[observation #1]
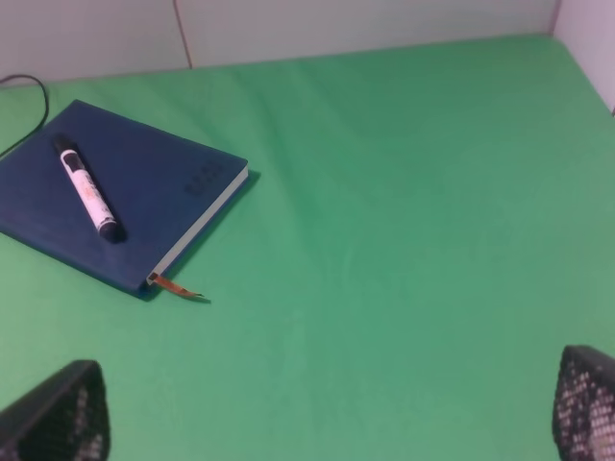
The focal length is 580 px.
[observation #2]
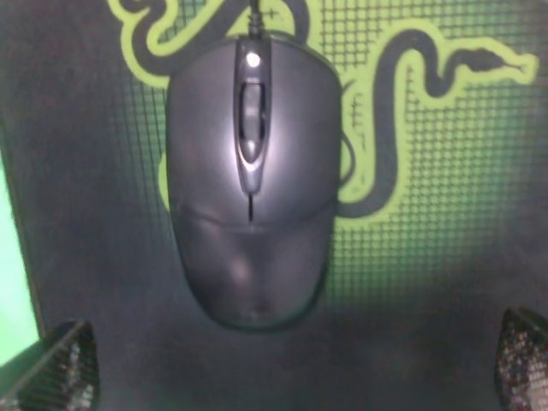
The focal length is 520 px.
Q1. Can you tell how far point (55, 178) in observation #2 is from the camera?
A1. 19.8 centimeters

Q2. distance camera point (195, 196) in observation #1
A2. 50.0 centimeters

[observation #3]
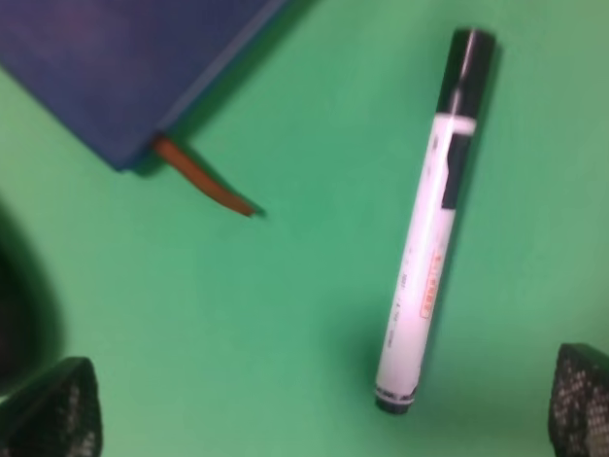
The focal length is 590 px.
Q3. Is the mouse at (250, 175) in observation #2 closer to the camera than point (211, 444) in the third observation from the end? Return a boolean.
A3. true

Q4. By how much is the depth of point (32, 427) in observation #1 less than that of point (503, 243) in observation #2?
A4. 12.2 centimeters

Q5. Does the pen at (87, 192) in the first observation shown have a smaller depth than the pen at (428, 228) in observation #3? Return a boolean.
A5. false

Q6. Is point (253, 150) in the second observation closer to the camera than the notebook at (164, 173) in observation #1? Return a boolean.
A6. true

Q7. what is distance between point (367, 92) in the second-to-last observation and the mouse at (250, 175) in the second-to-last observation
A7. 5.6 centimeters

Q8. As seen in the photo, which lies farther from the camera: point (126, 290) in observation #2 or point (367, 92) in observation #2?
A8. point (126, 290) in observation #2

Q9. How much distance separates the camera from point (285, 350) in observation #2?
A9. 22.3 centimeters

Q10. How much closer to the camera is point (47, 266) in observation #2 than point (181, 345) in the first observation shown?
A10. 20.3 centimeters

